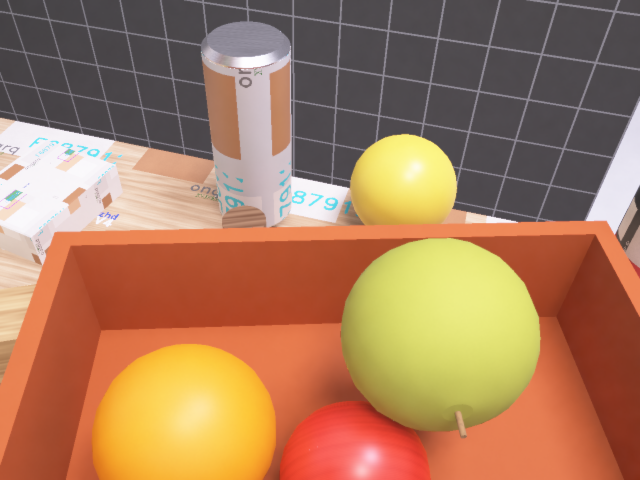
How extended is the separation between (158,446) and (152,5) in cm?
65.9

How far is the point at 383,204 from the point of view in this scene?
0.395m

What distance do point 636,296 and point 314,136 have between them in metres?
0.579

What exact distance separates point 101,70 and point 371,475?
76.6 centimetres

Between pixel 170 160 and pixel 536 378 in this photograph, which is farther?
pixel 170 160

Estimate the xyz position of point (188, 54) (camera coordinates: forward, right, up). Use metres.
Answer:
(0.802, -0.170, 0.240)

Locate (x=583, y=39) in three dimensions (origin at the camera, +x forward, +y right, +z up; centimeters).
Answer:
(65.3, 27.7, 21.1)

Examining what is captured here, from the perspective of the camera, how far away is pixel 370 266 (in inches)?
10.37

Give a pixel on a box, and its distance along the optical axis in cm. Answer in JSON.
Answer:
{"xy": [51, 197], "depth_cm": 42.0}

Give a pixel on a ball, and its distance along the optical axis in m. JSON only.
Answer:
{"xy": [403, 183], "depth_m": 0.389}

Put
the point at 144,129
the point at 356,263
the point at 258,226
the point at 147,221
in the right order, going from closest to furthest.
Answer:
the point at 356,263 < the point at 258,226 < the point at 147,221 < the point at 144,129

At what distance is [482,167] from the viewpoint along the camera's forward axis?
2.608ft

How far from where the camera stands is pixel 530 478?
1.026ft

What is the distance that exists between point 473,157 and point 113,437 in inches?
24.97

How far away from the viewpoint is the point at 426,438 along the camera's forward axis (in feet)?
1.072

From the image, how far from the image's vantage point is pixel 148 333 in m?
0.370

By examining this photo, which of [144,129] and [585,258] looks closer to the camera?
[585,258]

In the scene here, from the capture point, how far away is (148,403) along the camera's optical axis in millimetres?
249

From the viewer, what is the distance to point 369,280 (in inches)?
9.94
